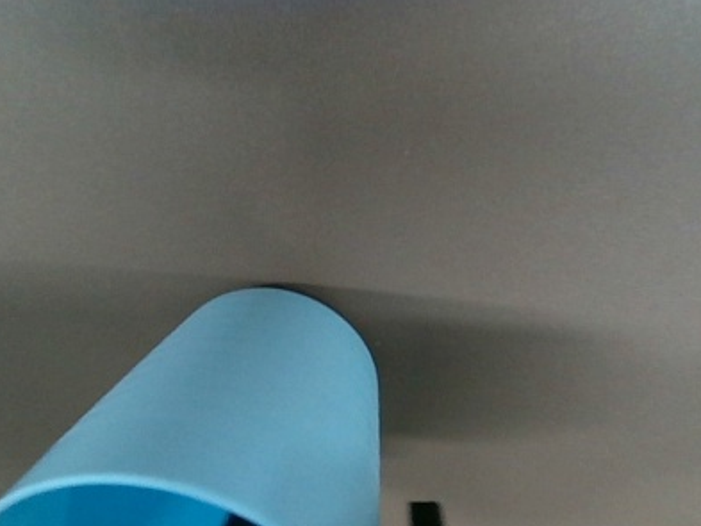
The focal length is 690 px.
[request] When you look at this picture and think about how far things are from the camera, which would you say is nearer, the cup at <238, 409> or the spot at pixel <334, 380>?
[reply] The cup at <238, 409>
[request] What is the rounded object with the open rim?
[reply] A light blue cup
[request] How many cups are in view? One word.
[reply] One
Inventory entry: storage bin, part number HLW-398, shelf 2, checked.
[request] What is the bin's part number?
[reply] HLW-398
[request] Give me the range from the camera to the spot at pixel <664, 218>.
[reply] About 6.3 inches
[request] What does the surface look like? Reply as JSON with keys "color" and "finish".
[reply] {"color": "greyish brown", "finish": "plain"}
